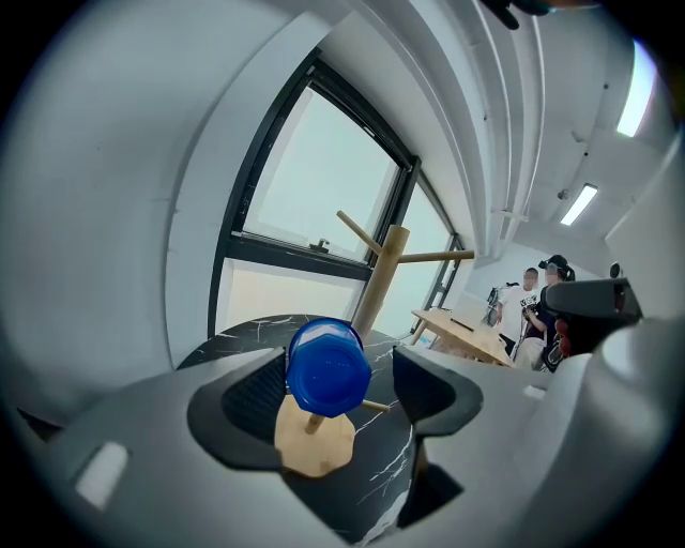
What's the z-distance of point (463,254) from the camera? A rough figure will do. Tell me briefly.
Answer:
It's roughly 126 millimeters from the lens.
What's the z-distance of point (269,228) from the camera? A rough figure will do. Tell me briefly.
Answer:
It's roughly 666 millimeters from the lens.
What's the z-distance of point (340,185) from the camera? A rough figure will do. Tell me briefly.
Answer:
It's roughly 799 millimeters from the lens.
